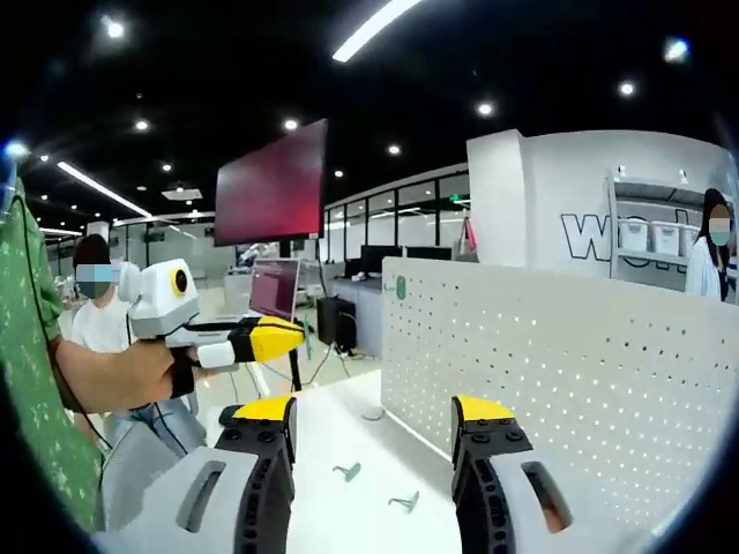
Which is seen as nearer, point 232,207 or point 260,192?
point 260,192

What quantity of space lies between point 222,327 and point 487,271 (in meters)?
0.325

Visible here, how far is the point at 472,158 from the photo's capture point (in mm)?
2452

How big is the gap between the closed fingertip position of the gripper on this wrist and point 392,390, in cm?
42.6

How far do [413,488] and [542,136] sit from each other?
316.2cm

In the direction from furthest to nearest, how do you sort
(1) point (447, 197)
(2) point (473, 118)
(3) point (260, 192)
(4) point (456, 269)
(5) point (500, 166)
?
(1) point (447, 197), (2) point (473, 118), (5) point (500, 166), (3) point (260, 192), (4) point (456, 269)

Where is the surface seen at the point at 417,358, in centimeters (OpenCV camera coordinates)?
(8.2, 13.5, 43.6)

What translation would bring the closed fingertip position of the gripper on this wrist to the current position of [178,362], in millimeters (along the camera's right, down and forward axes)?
(-198, 19, 43)

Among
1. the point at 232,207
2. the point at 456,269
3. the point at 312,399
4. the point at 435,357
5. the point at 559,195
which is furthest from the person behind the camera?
the point at 559,195

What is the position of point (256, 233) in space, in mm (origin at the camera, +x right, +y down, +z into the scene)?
(-386, -174, 735)

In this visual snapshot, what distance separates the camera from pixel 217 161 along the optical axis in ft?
10.054

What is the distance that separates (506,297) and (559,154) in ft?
9.033

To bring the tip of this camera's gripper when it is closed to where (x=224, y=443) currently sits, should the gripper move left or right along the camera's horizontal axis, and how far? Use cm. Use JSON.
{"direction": "left", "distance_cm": 6.3}

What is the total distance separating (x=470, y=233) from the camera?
253.7 cm

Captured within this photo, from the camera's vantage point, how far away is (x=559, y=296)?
220mm

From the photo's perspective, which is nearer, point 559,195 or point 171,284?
point 171,284

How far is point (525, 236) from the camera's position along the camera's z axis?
2.074 metres

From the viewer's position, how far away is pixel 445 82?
1.797m

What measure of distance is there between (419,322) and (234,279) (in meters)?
4.008

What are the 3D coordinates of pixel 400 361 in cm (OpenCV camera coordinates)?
(5.5, 15.5, 48.2)

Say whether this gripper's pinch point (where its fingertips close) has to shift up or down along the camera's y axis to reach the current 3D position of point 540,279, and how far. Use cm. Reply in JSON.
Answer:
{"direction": "up", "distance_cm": 6.3}

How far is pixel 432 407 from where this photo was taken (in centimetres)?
40.9

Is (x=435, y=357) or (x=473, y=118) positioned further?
(x=473, y=118)

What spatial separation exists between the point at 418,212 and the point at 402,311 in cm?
413.2

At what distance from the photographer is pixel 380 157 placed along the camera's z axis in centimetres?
388.0

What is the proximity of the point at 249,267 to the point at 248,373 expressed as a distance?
2.803 metres

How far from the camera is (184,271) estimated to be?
188 mm
